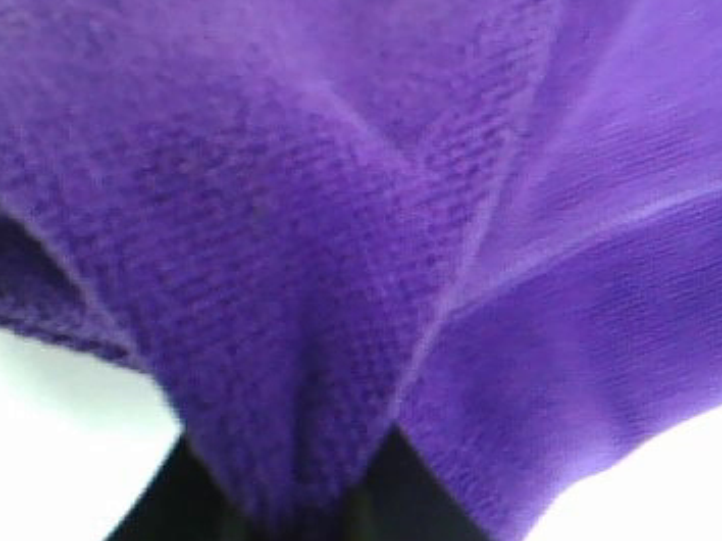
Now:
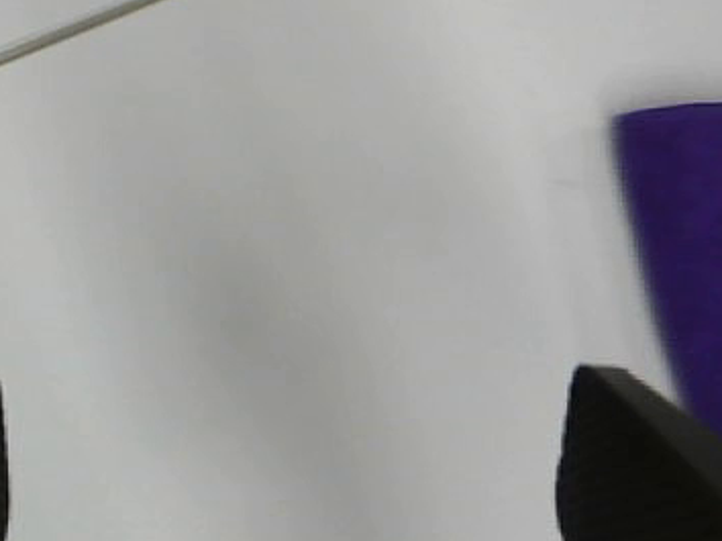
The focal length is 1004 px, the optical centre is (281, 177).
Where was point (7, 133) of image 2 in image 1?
out of view
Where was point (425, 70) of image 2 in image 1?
out of view
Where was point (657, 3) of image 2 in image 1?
out of view
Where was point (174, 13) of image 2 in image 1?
out of view
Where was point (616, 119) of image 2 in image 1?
out of view
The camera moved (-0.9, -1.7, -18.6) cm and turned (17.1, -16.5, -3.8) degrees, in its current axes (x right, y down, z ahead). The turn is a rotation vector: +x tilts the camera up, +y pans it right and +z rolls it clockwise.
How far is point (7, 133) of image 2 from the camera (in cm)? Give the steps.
Same point in image 1: out of view, so can't triangulate
Depth ~ 37.8 cm
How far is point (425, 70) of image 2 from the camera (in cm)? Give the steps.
Same point in image 1: out of view, so can't triangulate
Depth ~ 38.1 cm
